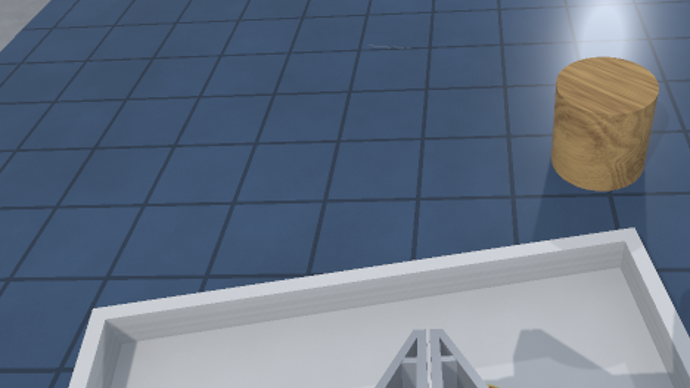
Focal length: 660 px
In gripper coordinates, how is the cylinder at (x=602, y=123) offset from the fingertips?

right by 6.6 centimeters, up by 2.7 centimeters and forward by 11.4 centimeters

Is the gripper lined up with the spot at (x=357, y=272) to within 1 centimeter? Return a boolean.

false

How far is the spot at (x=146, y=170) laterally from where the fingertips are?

left by 12.3 centimeters

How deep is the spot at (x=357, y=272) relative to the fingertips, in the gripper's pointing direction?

8.3 centimeters

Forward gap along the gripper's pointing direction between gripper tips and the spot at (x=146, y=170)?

16.5 centimeters

